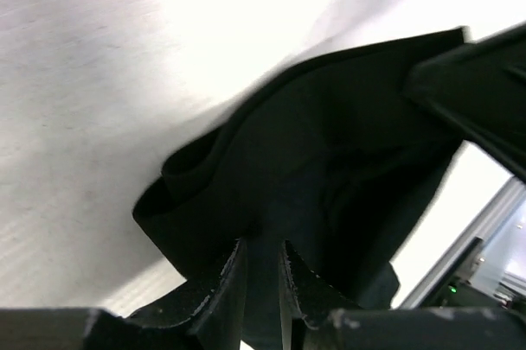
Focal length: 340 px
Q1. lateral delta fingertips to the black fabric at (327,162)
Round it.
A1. right by 3 cm

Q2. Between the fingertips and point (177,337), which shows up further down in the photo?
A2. point (177,337)

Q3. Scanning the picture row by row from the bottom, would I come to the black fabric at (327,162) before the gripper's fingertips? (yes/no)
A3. no

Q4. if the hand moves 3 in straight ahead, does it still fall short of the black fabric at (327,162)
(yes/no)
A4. no

